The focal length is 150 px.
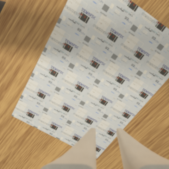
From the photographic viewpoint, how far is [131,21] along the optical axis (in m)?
0.23

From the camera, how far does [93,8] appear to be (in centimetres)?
23.1

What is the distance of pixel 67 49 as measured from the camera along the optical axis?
10.21 inches

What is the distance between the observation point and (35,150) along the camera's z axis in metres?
0.36

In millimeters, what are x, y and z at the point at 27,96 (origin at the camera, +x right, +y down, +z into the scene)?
(-111, 23, 303)

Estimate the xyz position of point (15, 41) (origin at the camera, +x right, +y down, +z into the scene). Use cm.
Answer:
(-11.6, -7.2, 26.4)

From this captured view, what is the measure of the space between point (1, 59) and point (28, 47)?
0.184 ft

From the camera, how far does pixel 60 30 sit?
9.79 inches

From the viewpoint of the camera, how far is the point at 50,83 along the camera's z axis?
0.29 meters

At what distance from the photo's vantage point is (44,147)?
1.151 ft

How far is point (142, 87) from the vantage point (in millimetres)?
270

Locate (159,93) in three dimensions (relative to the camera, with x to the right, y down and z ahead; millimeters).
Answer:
(139, 17, 271)

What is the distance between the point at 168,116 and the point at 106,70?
155mm

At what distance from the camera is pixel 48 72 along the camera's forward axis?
0.28 m
